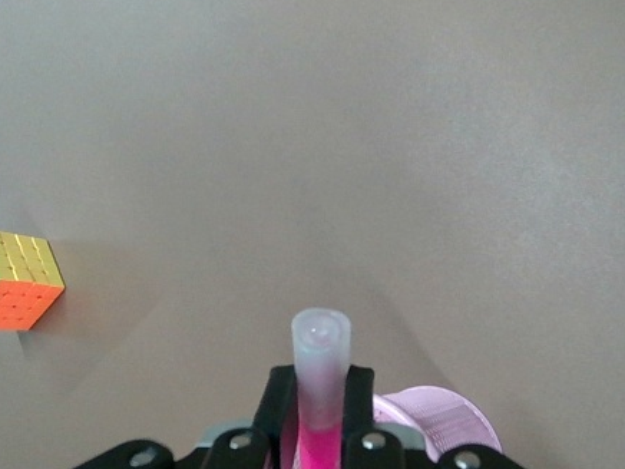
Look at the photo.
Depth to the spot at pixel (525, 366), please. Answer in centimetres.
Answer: roughly 28 cm
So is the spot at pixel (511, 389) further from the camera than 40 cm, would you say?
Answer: no
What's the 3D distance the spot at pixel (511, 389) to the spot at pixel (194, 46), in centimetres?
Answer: roughly 36 cm
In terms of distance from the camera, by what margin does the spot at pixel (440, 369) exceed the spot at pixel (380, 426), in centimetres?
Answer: roughly 17 cm
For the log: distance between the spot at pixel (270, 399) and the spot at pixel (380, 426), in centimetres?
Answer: roughly 3 cm
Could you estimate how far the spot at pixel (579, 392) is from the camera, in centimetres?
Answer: roughly 27 cm
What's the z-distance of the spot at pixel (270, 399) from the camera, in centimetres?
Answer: roughly 14 cm
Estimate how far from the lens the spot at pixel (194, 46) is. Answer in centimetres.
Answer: roughly 47 cm
